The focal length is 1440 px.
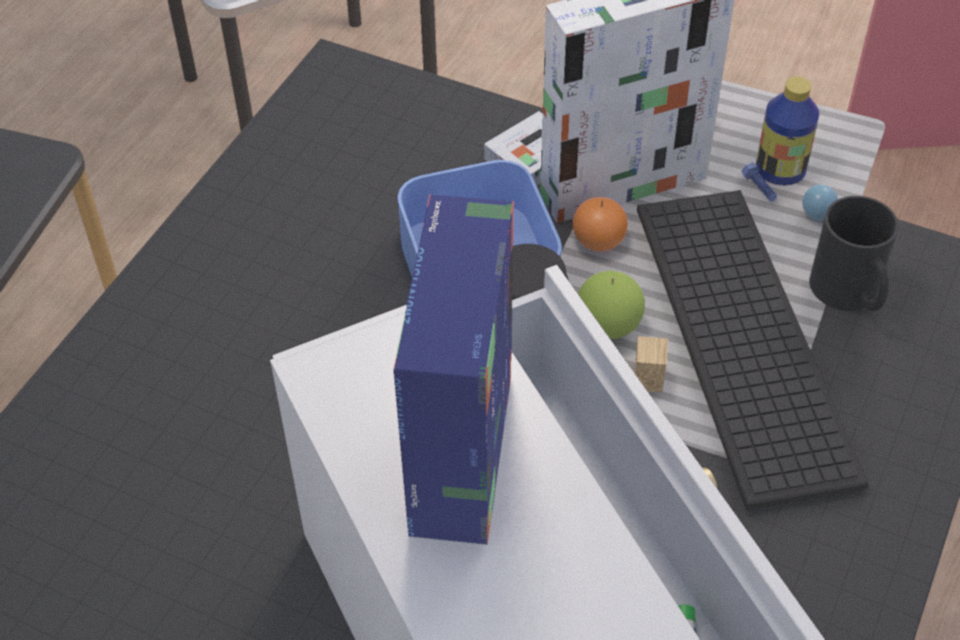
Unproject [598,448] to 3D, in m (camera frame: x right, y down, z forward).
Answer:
(0.110, 0.119, 1.331)

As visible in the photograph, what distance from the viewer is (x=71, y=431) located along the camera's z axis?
5.060ft

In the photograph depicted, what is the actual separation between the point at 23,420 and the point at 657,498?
721 millimetres

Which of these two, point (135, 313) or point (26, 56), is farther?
point (26, 56)

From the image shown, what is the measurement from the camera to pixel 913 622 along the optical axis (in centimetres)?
138.8

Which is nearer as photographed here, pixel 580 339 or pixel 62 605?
pixel 580 339

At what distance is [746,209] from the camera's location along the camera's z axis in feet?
5.656

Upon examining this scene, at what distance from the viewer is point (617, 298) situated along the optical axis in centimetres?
156.5

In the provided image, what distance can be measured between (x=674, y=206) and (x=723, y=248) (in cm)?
8.6

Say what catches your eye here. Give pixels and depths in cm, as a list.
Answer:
- bottle (788, 134): 170.4 cm
- ball (818, 201): 169.9 cm

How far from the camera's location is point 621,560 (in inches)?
43.66

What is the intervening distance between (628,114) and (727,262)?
20.7cm

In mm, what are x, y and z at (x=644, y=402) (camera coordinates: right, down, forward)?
(139, 70, 1217)

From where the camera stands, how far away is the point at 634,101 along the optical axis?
1.625 metres

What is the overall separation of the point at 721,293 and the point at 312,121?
582 mm

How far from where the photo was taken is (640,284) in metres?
1.667

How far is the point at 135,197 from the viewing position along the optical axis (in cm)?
279.9

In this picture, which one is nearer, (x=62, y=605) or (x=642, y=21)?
(x=62, y=605)
